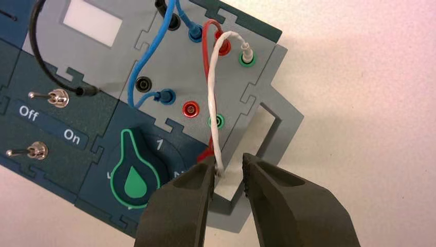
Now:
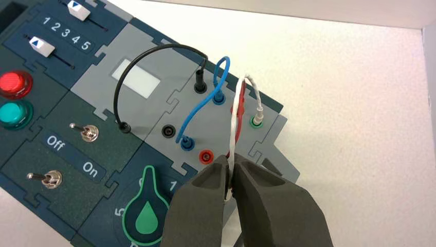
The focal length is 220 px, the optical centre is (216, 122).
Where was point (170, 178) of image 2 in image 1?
[155, 136]
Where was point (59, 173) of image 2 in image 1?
[43, 143]
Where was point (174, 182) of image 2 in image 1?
[160, 140]
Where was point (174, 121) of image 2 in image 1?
[148, 70]
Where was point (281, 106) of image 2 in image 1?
[279, 32]
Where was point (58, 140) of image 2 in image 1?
[30, 109]
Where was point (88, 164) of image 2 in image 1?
[68, 131]
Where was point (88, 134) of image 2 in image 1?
[57, 100]
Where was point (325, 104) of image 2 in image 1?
[345, 16]
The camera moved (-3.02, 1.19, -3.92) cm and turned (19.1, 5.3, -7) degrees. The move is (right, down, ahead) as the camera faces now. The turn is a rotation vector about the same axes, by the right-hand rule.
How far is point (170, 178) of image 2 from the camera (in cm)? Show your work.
In image 1: (155, 136)
Lens distortion: small
Corrected for the turn = (155, 136) rotated by (-19.1, -5.3, 7) degrees = (120, 206)
Parallax in x = 120 - 170 = -50 px
Pixels from centre = 120 - 216 = -96 px
Depth = (focal length × move right - pixels from centre × move ahead) / parallax = (220 × (-3.02) - (-96) × (-3.92)) / (-50) = (-664.4 - 376.32) / (-50) = -1040.72 / (-50) = 20.8 cm
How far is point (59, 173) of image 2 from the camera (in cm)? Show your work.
In image 1: (43, 143)
Lens distortion: small
Corrected for the turn = (43, 143) rotated by (-19.1, -5.3, 7) degrees = (-15, 200)
Parallax in x = -15 - 59 = -74 px
Pixels from centre = -15 - 216 = -231 px
Depth = (focal length × move right - pixels from centre × move ahead) / parallax = (220 × (-3.02) - (-231) × (-3.92)) / (-74) = (-664.4 - 905.52) / (-74) = -1569.92 / (-74) = 21.2 cm
